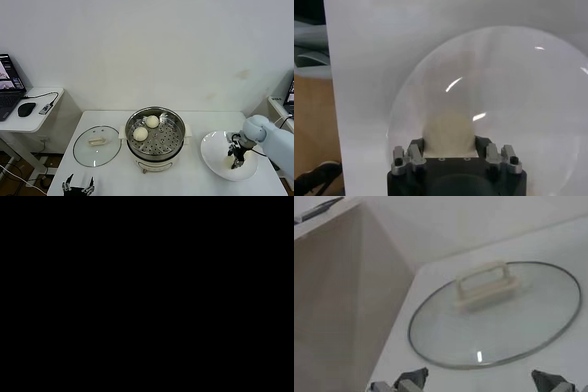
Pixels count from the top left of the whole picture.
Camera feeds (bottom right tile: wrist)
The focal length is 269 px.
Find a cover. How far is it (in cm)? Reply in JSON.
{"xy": [495, 316], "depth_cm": 40.7}
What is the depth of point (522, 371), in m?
0.304
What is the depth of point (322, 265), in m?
0.723
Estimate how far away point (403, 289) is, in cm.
76.0
